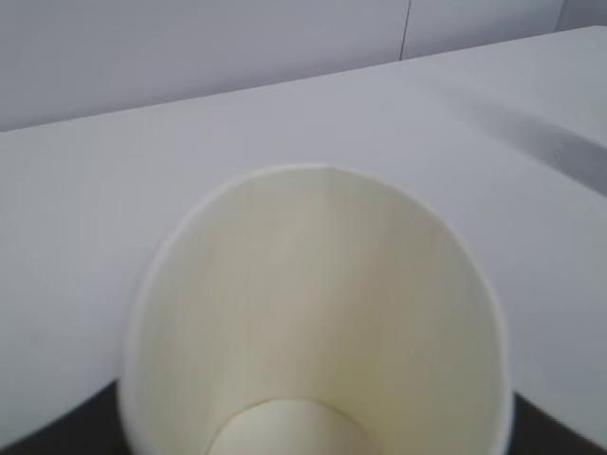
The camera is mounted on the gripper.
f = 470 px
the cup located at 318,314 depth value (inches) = 6
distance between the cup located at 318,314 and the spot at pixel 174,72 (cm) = 25
